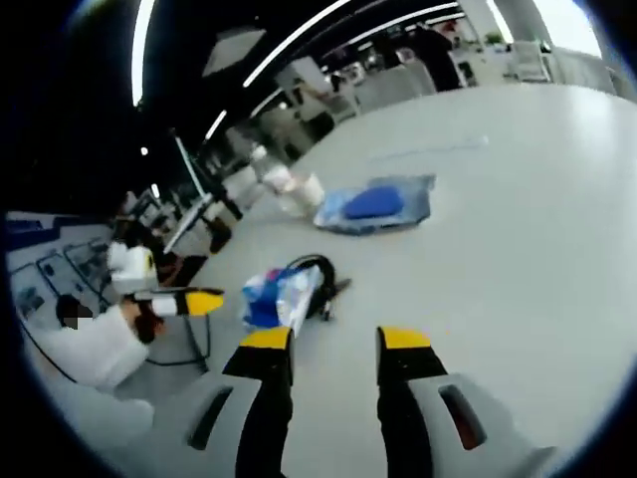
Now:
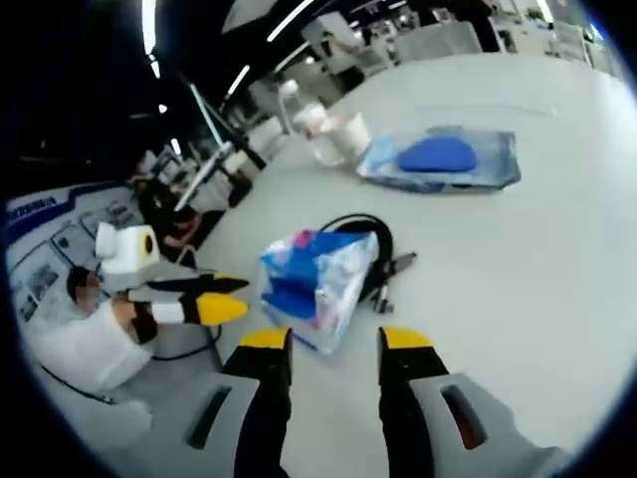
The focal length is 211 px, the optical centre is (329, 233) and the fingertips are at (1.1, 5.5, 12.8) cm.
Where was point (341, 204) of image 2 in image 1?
[302, 248]
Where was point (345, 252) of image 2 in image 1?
[296, 277]
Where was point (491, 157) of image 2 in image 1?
[412, 199]
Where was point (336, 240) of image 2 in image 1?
[294, 272]
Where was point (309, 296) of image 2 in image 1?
[276, 311]
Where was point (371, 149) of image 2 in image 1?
[324, 203]
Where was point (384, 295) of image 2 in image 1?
[327, 308]
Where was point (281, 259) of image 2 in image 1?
[257, 289]
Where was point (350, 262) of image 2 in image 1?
[300, 284]
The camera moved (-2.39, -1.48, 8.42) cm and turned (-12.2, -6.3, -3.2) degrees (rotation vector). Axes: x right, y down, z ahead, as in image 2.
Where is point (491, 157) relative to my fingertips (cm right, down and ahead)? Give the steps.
Match in image 1: (412, 199)
Lens distortion: too large to triangulate
Depth by eye ≈ 17.5 cm
Right of the camera ≈ 18.2 cm
Down from the camera ≈ -8.5 cm
From the fingertips = (right, down, depth) - fingertips = (18.2, -8.5, 17.5) - (1.1, 5.5, 12.8) = (17.1, -14.0, 4.7) cm
Would closing now pinch that exact spot? no
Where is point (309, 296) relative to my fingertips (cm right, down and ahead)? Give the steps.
Match in image 1: (276, 311)
Lens distortion: too large to triangulate
Depth by eye ≈ 18.1 cm
Right of the camera ≈ -1.8 cm
Down from the camera ≈ 5.6 cm
From the fingertips = (right, down, depth) - fingertips = (-1.8, 5.6, 18.1) - (1.1, 5.5, 12.8) = (-2.9, 0.1, 5.3) cm
Would closing now pinch that exact spot? no
